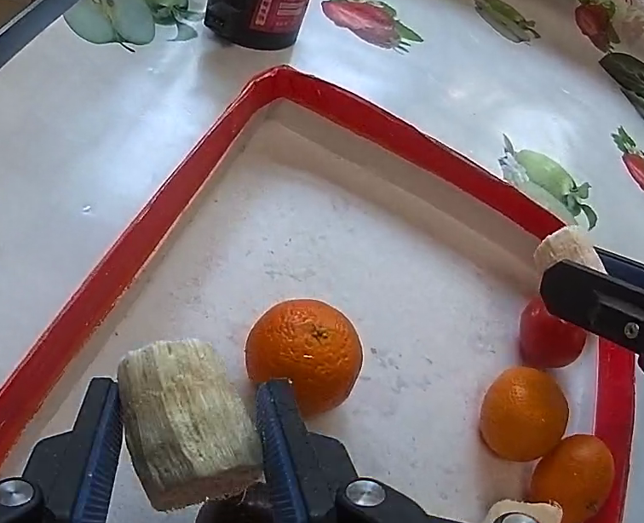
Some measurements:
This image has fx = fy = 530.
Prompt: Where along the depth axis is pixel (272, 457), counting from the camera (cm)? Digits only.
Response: 9.9

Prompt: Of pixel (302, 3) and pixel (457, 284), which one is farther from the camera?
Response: pixel (302, 3)

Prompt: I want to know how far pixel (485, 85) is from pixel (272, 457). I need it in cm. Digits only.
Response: 32.4

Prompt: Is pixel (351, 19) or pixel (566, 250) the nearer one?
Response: pixel (566, 250)

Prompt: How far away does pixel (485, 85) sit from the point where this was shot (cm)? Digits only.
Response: 34.9

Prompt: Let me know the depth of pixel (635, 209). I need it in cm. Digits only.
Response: 34.1

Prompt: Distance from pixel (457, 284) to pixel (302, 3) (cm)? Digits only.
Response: 17.0

